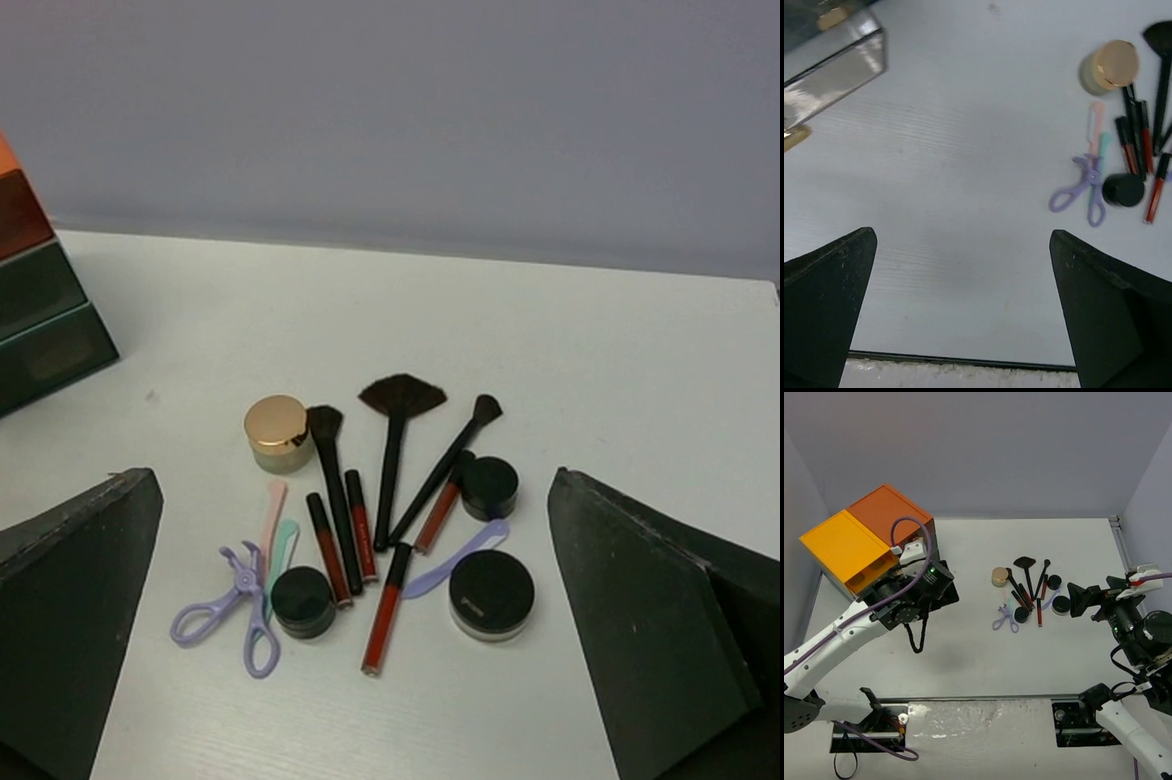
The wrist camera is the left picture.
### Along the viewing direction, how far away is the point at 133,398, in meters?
It's about 0.651 meters away.

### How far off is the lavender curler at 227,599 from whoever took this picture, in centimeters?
The depth is 49.6 centimeters.

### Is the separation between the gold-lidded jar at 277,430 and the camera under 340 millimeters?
No.

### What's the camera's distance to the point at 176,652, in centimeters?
Looks like 48.4 centimeters.

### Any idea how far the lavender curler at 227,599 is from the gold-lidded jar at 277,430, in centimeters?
It comes to 14.5 centimeters.

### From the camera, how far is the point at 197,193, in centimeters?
Around 81.6 centimeters.

